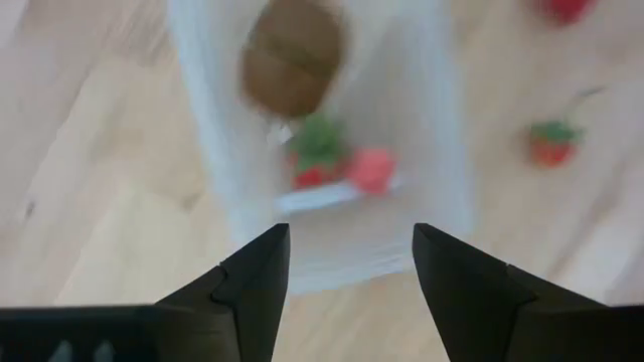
From the lens, the red berry is about 0.19 m away.
